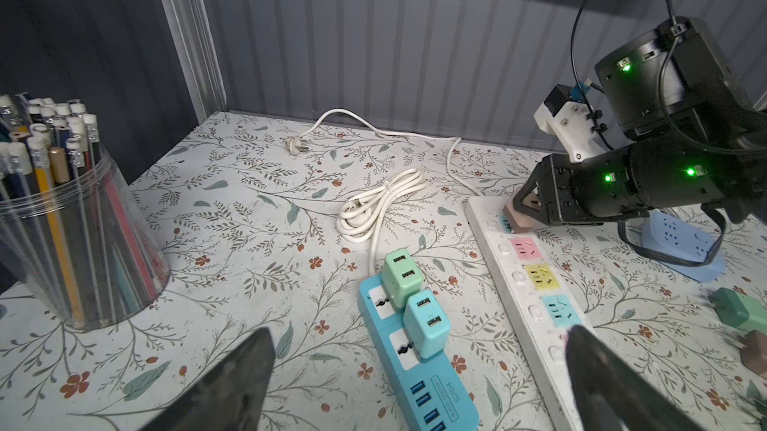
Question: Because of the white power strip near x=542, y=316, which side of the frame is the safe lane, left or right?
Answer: left

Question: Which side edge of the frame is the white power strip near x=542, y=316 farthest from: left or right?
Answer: left

